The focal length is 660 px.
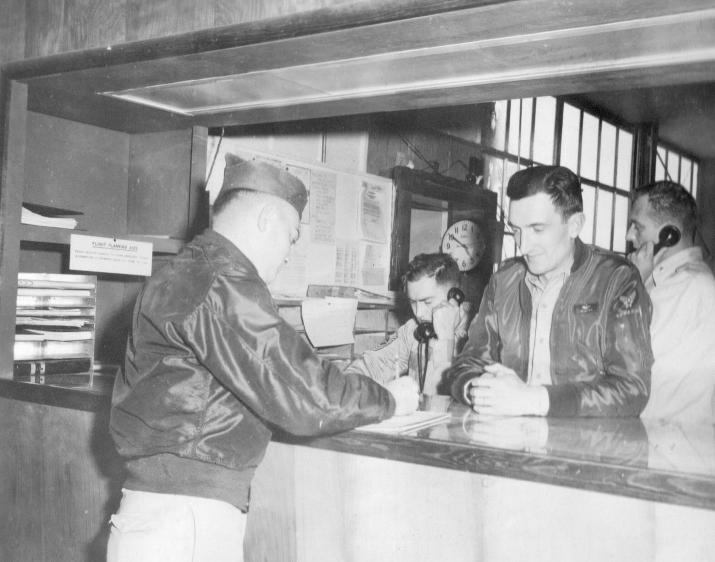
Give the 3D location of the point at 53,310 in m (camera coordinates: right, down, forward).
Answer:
(-1.12, 0.11, 2.44)

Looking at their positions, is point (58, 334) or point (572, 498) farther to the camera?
point (58, 334)

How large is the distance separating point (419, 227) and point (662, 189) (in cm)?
317

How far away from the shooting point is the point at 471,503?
157cm

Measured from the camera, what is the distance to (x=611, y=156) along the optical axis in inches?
341

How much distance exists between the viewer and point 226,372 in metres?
1.45

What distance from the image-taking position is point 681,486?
1.24 m

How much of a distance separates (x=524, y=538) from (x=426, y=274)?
7.08 ft

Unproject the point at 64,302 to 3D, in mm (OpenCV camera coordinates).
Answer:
(-1093, 82, 2465)

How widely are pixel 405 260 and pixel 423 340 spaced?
1792 mm

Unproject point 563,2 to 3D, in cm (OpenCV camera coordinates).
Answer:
(43, -58, 138)

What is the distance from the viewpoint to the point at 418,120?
573cm

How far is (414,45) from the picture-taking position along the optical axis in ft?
5.47

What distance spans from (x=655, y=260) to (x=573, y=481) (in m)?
1.93

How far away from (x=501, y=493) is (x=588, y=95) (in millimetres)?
7427

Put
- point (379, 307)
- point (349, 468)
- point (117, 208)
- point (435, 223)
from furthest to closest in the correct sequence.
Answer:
point (435, 223) > point (379, 307) > point (117, 208) > point (349, 468)

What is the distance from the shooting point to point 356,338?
15.6ft

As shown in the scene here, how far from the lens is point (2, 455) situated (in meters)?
2.41

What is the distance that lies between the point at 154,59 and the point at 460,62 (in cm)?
87

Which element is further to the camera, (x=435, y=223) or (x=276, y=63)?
(x=435, y=223)

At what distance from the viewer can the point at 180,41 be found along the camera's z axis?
182 centimetres

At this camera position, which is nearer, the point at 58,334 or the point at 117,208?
the point at 58,334

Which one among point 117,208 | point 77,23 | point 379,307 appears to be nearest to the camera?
point 77,23
